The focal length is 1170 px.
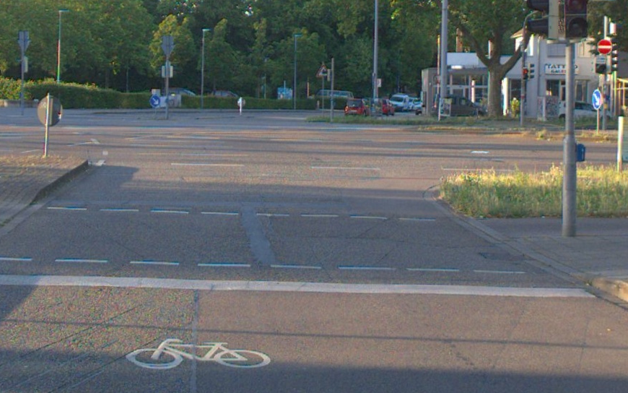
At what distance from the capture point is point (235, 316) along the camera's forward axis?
28.4ft

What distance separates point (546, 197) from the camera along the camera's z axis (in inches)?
708

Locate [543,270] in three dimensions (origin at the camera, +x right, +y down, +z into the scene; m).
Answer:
(2.26, 0.69, 11.69)

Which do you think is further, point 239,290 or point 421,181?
point 421,181

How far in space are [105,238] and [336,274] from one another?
3190mm

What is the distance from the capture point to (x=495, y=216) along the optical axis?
1665 centimetres

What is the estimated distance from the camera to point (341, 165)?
25841mm

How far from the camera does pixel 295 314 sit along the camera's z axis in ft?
28.9

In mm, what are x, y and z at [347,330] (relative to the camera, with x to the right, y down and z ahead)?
(228, 883, 8215)

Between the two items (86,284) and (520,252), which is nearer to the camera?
(86,284)

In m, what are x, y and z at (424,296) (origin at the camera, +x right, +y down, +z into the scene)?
(0.89, 0.77, 9.68)

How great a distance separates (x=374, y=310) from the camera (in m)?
8.98

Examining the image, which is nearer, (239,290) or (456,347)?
(456,347)

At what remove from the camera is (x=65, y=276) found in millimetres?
10175

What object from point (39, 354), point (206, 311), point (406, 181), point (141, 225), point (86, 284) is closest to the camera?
point (39, 354)

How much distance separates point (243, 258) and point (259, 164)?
13714mm

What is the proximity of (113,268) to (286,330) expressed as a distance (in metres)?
3.11

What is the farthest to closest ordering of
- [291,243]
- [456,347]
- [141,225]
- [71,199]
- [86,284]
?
[71,199]
[141,225]
[291,243]
[86,284]
[456,347]

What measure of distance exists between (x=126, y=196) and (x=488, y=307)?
368 inches

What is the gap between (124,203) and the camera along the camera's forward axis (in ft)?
54.5

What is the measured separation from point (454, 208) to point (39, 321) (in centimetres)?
1021

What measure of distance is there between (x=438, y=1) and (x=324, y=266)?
60.6 m

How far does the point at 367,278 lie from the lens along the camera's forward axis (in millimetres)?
10731
